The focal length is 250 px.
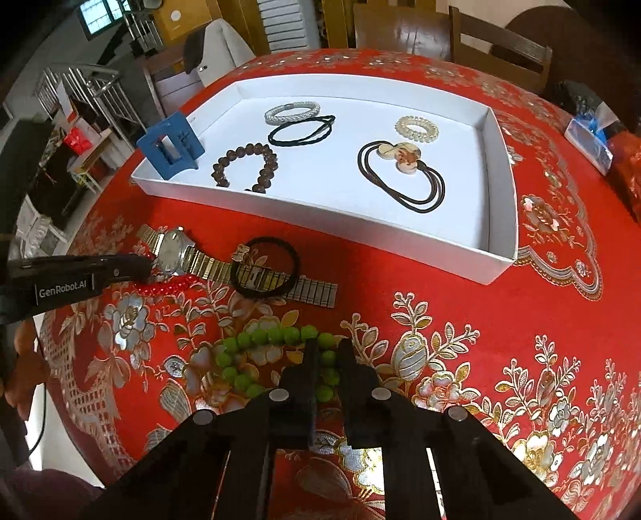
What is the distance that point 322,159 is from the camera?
18.6 cm

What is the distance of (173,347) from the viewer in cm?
14.1

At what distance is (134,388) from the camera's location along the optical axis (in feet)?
0.430

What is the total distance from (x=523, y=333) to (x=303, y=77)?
1.128 feet

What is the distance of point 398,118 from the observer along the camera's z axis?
208mm

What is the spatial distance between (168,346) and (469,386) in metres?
0.190

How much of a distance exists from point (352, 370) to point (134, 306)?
0.585 ft

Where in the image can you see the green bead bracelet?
(256,343)

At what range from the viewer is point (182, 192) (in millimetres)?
176

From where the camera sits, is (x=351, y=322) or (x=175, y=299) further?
(x=175, y=299)

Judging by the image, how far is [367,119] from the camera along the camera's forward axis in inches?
8.24

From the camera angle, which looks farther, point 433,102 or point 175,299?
point 433,102

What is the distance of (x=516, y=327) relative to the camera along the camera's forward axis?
0.118 metres

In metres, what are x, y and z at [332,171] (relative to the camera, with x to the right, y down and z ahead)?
(0.007, -0.087, 0.178)

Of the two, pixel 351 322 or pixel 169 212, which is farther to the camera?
pixel 169 212

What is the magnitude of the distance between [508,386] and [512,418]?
2.1 centimetres

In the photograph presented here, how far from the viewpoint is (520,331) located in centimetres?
11.7

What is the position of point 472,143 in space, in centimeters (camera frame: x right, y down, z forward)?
(15.0, -14.1, 18.5)
